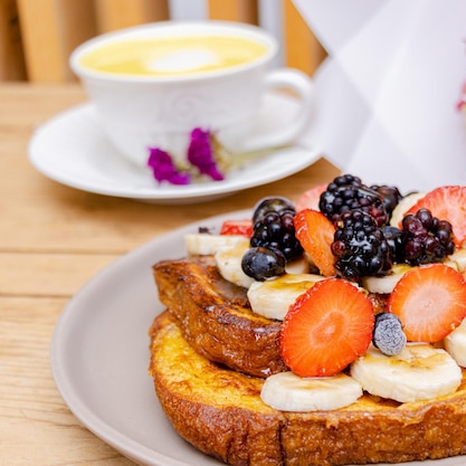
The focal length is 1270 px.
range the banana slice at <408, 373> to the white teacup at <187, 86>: 237 mm
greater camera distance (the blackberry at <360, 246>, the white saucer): The white saucer
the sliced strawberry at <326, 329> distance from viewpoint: 391 mm
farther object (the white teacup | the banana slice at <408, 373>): The white teacup
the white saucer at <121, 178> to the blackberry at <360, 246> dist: 223 mm
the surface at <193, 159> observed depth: 583 mm
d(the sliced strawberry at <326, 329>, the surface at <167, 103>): 225 mm
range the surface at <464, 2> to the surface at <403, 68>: 43 mm
